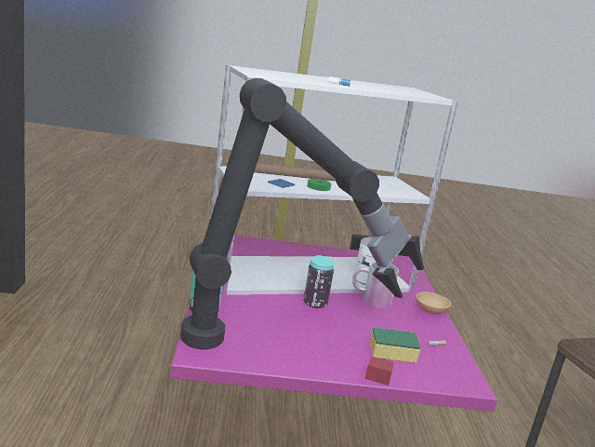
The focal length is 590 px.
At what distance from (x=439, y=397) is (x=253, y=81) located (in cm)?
69.1

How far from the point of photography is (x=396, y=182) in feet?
5.24

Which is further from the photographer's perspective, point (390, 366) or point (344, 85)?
point (344, 85)

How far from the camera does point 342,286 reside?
4.936 ft

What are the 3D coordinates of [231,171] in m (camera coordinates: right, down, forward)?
(-0.121, -0.094, 1.070)

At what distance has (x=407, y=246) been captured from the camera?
133.1 cm

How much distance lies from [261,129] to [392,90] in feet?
1.59

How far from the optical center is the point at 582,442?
7.053 ft

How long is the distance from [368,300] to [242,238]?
1.530 feet

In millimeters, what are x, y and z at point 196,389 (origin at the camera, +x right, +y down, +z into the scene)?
(-360, 593, 2106)

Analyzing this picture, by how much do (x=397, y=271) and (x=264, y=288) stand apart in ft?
1.08

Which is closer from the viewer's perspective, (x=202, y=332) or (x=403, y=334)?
(x=202, y=332)

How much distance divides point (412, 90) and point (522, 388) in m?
1.53

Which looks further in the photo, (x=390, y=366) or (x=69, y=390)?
(x=69, y=390)

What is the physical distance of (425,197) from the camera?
148.5 centimetres

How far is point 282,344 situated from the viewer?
122.0cm

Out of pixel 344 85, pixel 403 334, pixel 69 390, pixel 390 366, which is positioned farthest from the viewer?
pixel 69 390

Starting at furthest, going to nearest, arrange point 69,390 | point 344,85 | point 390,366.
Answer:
point 69,390 > point 344,85 > point 390,366

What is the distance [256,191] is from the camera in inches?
51.97

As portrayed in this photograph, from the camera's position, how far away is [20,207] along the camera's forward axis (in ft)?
8.14

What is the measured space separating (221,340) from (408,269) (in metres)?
0.72

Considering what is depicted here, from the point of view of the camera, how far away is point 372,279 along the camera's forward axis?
4.717 feet

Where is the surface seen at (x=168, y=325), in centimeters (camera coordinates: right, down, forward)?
(-54.4, 43.0, 248.9)
